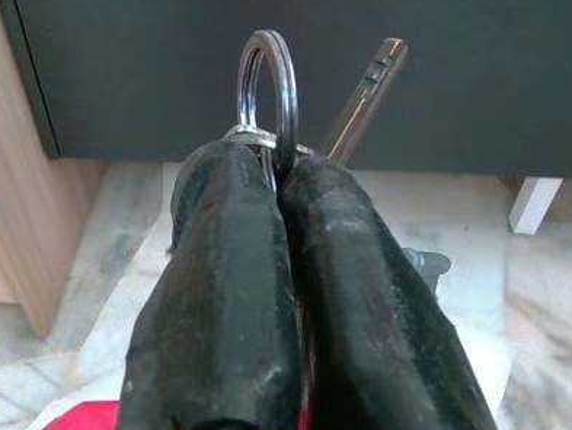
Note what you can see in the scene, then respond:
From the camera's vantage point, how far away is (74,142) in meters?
0.831

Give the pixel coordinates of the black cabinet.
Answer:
(355,35)

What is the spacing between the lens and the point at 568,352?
964 mm

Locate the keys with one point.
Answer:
(274,101)

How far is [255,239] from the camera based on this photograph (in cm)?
6.4

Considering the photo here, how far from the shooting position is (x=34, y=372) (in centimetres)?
87.5

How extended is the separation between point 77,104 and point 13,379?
42.2 cm

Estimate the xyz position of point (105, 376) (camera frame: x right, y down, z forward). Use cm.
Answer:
(-27.0, 24.0, 87.8)

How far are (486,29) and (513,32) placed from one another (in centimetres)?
3.2

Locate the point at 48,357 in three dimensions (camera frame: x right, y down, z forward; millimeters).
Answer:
(-363, 217, 889)

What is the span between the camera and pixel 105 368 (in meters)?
0.886

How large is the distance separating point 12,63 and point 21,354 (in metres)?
0.447

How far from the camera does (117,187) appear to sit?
1.124 m

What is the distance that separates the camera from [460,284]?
1.034 meters

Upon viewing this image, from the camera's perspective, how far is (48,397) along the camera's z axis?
85.3 centimetres

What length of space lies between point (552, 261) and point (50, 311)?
2.808 feet
